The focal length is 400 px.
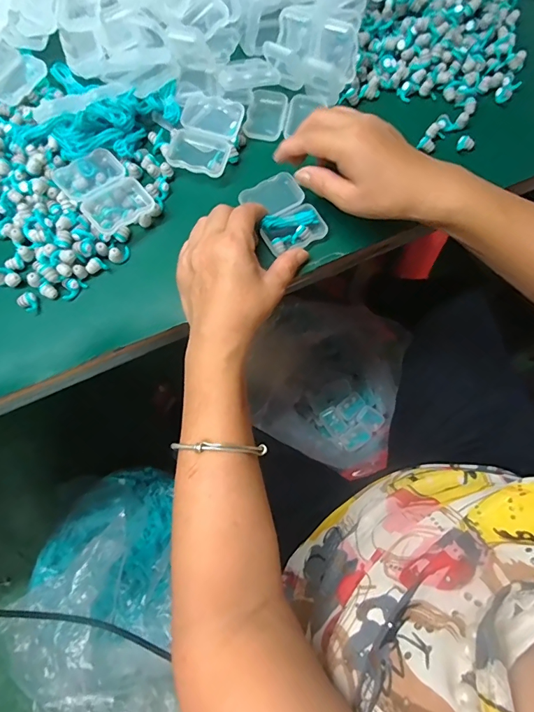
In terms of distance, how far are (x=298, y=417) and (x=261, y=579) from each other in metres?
0.537

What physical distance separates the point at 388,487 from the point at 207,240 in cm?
28.5

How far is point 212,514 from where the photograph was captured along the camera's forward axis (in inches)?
10.05

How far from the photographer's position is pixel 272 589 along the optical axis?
256 millimetres

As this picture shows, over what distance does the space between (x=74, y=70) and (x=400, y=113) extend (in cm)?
33.3

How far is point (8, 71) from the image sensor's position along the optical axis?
0.397 metres

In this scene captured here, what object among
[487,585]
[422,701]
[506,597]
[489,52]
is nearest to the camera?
[422,701]

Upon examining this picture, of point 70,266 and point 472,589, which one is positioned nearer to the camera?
point 472,589

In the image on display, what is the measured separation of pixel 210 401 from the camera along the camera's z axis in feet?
0.932

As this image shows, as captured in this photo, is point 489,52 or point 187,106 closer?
point 187,106

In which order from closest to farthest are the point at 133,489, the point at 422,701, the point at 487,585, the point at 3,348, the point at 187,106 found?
the point at 422,701 < the point at 487,585 < the point at 3,348 < the point at 187,106 < the point at 133,489

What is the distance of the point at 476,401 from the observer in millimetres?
536

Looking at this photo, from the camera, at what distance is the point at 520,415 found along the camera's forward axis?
0.508 metres

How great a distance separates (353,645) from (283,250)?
0.296 meters

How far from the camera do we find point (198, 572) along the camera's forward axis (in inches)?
9.64

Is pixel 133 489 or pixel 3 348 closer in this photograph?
pixel 3 348

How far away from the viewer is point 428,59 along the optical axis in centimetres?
39.7

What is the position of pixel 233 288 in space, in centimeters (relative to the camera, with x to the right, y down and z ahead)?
(-2.5, -5.0, 29.9)

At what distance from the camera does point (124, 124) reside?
1.218 feet

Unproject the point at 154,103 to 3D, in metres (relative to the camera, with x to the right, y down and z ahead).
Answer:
(-0.107, -0.240, 0.381)

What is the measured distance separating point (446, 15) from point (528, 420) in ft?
1.496

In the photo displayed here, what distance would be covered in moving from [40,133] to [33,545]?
101.3 cm

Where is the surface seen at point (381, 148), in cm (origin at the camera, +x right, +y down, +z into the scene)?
(8.5, -15.3, 29.6)
